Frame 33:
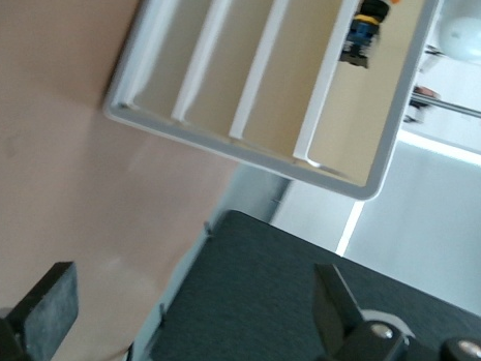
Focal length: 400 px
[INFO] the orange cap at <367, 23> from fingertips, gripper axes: 149 mm to the right / 148 mm up / 228 mm forward
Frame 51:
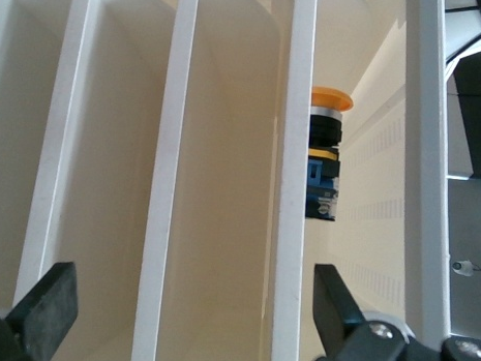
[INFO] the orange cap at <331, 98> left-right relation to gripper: right
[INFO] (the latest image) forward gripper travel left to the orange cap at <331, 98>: 77 mm
